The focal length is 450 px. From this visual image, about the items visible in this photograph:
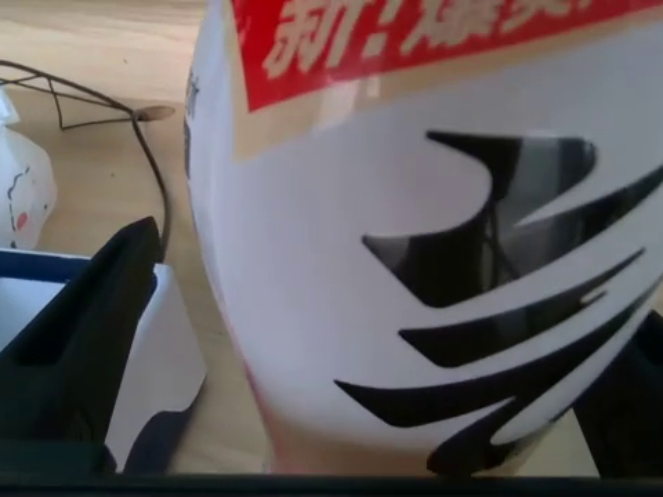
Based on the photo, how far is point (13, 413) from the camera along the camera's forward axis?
6.4 centimetres

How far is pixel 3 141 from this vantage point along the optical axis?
27.2 centimetres

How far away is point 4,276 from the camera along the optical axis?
0.188 metres

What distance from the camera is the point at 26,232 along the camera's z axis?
1.010 feet

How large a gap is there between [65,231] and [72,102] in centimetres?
24.4

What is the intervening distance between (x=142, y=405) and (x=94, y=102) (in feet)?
1.488

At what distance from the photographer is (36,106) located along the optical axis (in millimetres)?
514

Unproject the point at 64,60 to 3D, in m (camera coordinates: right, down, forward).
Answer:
(-0.299, -0.211, 0.484)

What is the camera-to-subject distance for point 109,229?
1.169ft

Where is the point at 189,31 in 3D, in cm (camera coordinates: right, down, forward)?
(-14.0, -21.5, 43.6)

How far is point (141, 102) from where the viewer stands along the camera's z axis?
19.27 inches

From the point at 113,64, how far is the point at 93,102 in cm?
6.3

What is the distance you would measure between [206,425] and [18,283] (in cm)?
10.7

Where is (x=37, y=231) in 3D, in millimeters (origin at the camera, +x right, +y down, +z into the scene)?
(-220, -13, 324)

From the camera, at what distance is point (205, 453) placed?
20.5 cm

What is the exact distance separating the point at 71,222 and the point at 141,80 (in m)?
0.197

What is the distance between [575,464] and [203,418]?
0.177m

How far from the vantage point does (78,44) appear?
0.470 metres
